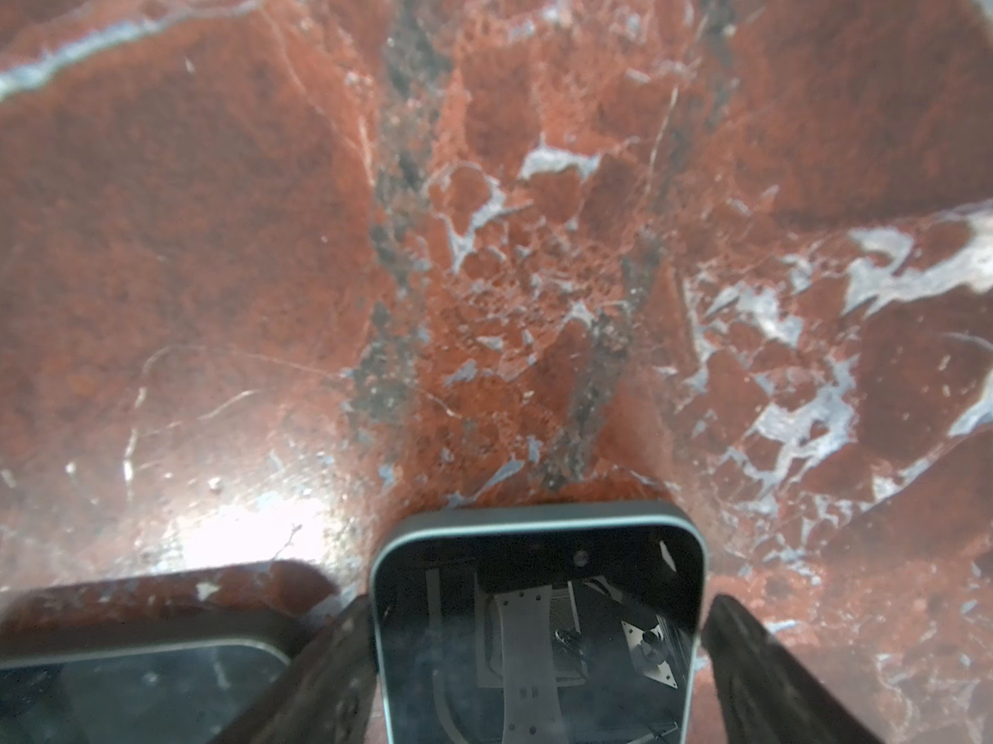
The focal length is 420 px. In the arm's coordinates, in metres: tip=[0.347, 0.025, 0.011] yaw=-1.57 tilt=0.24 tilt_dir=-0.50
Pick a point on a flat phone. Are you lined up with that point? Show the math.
Flat phone: at (538, 630)
Spot straight below the gripper: (533, 614)
Error right in the picture: about 0.001 m
Error up in the picture: about -0.001 m
Picture right, in the arm's axes = (cos(yaw), sin(yaw)) = (cos(-1.57), sin(-1.57)) = (0.001, -1.000)
Picture up, in the arm's axes = (-sin(yaw), cos(yaw)) = (1.000, 0.001)
Move = error right * picture right + error up * picture up = 0.001 * (0.001, -1.000) + (-0.001) * (1.000, 0.001) = (-0.001, -0.001) m
Target = tip + move = (0.347, 0.025) + (-0.001, -0.001) = (0.346, 0.024) m
Distance to move = sqrt((-0.001)^2 + (-0.001)^2) = 0.001 m
Lined up (within 0.02 m)? 0.001 < 0.02, so yes
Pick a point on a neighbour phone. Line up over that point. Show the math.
Neighbour phone: at (118, 670)
Spot straight below the gripper: (533, 614)
Error right in the picture: about -0.082 m
Error up in the picture: about 0.000 m
Picture right, in the arm's axes = (cos(yaw), sin(yaw)) = (cos(-1.57), sin(-1.57)) = (0.001, -1.000)
Picture up, in the arm's axes = (-sin(yaw), cos(yaw)) = (1.000, 0.001)
Move = error right * picture right + error up * picture up = -0.082 * (0.001, -1.000) + 0.000 * (1.000, 0.001) = (0.000, 0.082) m
Target = tip + move = (0.347, 0.025) + (0.000, 0.082) = (0.347, 0.107) m
Distance to move = sqrt(0.000^2 + 0.082^2) = 0.082 m
Already lined up (within 0.02 m)? 0.082 >= 0.02, so no
